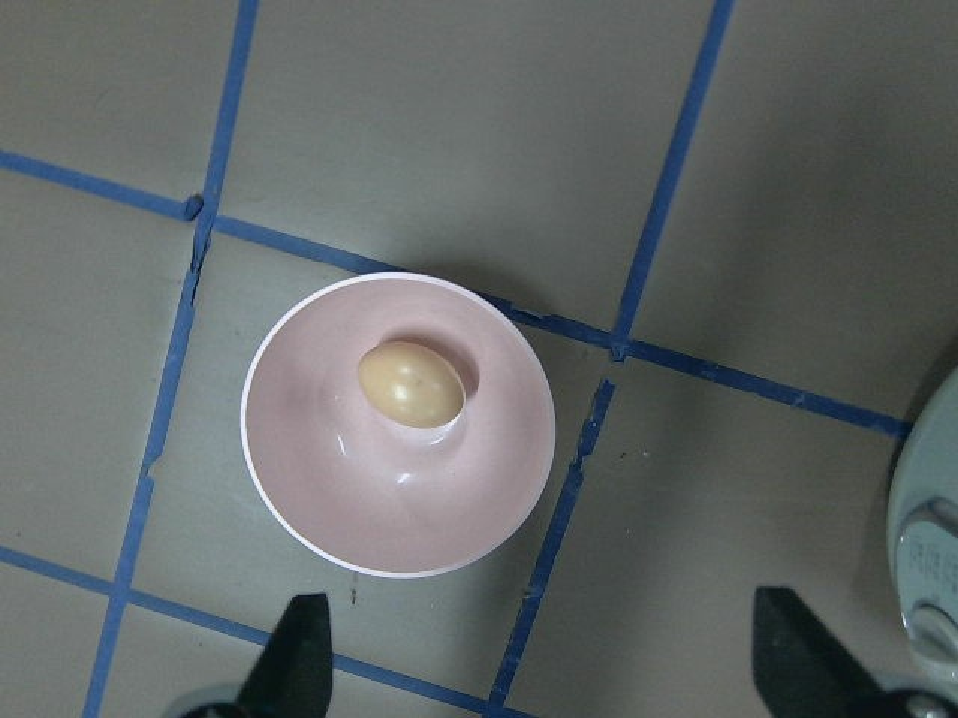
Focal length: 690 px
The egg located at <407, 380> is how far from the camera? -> 33.8 centimetres.
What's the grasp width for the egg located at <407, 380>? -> 5.5 centimetres.
